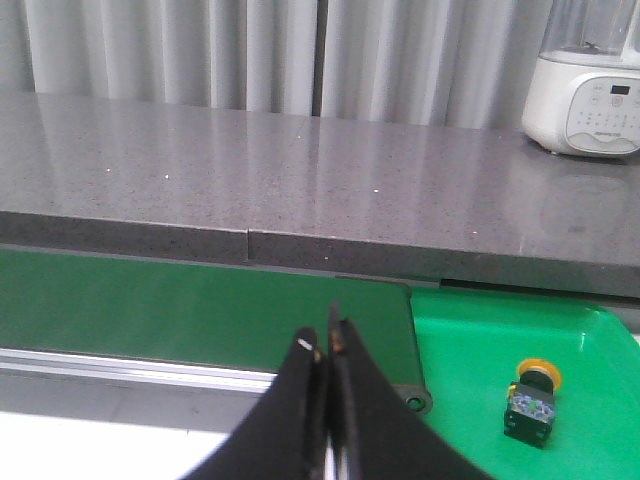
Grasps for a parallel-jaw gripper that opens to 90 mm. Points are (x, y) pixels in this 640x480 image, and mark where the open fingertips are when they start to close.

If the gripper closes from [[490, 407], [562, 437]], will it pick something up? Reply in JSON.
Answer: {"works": true}

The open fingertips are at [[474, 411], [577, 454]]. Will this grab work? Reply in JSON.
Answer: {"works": true}

